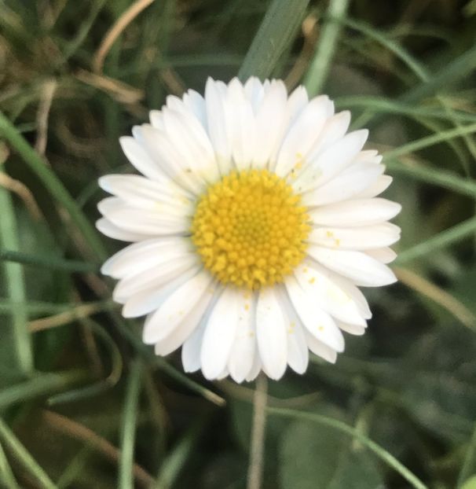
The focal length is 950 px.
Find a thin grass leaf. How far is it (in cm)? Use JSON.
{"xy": [163, 362], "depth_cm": 7.1}
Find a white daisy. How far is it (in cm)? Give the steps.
Location: (248, 229)
Opposite edges: (248, 380), (250, 78)
Apparent size = √((250 - 248)² + (380 - 78)²) = 302 px
Physical size ≈ 2.1 cm
Depth = focal length × physical size / apparent size = 950 × 2.1 / 302 = 6.6 cm
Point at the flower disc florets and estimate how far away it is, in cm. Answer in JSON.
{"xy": [250, 228], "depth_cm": 6.6}
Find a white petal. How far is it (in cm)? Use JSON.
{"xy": [356, 237], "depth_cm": 6.6}
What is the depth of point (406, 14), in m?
0.101
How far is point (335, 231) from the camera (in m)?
0.067
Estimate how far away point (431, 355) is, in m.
0.085
